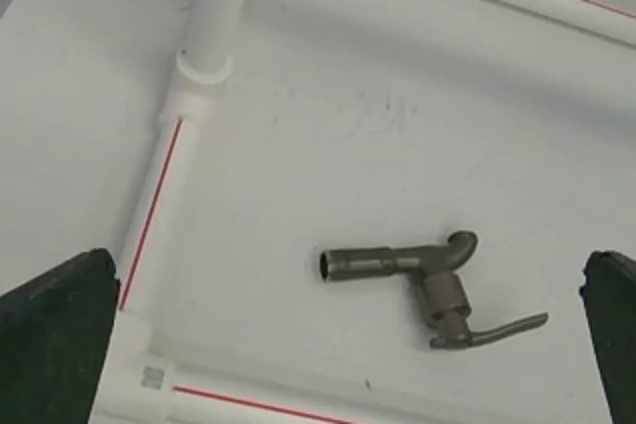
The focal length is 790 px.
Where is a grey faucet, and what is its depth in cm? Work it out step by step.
Location: (415, 277)
Opposite edges: (426, 244), (441, 348)
Span in pixels = √((441 - 426)² + (348 - 244)²) = 105 px
True span ≈ 6.5 cm
Distance from the camera = focal length · true span / span in pixels = 790 · 6.5 / 105 = 48.9 cm
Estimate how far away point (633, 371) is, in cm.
12.4
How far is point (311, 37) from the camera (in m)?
0.57
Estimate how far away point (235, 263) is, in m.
0.47
